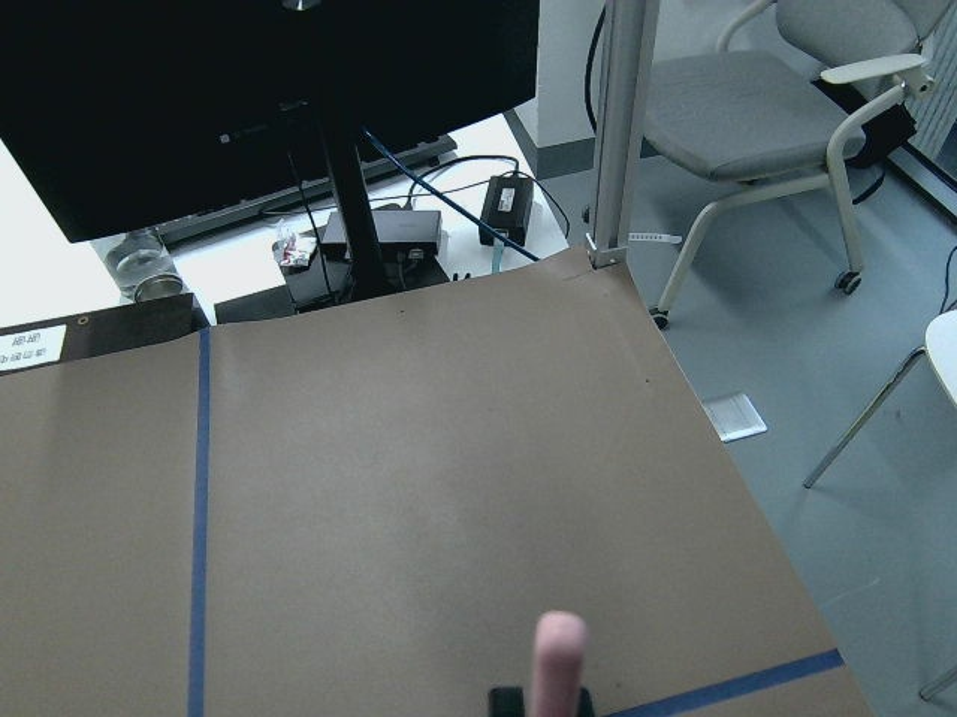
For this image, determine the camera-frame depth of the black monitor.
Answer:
around 0.611 m
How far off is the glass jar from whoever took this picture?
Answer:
around 0.799 m
